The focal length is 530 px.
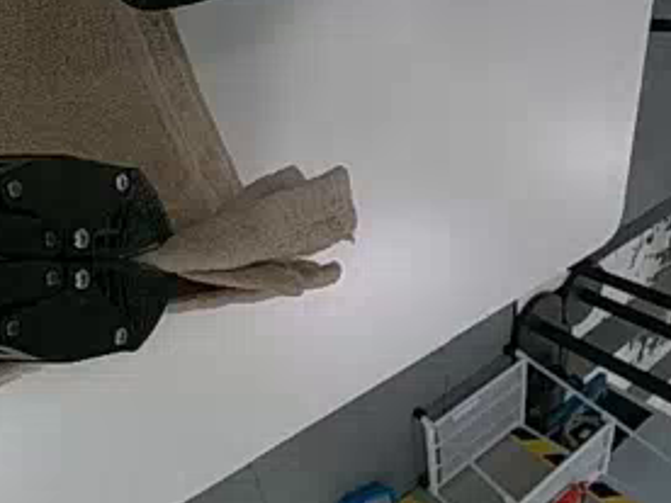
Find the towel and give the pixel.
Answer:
(278, 227)

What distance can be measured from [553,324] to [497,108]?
81.07 inches

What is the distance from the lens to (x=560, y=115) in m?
0.542

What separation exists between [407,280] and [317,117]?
0.184 m

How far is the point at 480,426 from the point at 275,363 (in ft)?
6.318

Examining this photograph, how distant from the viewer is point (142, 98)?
299 millimetres

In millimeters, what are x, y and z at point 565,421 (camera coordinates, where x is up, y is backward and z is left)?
(-781, -2377, -1055)

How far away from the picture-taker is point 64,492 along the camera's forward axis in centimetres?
36.9

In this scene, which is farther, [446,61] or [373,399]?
[373,399]

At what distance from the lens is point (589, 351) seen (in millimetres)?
2038

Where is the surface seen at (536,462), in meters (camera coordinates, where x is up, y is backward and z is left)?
(-0.891, -2.183, -0.845)

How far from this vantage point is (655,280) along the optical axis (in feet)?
9.574

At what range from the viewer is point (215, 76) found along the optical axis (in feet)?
1.094

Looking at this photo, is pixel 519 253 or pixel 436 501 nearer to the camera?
pixel 519 253

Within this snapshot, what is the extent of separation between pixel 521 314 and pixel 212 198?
2072 mm

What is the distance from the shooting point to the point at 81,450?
0.366 m

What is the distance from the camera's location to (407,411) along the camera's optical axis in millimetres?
1973
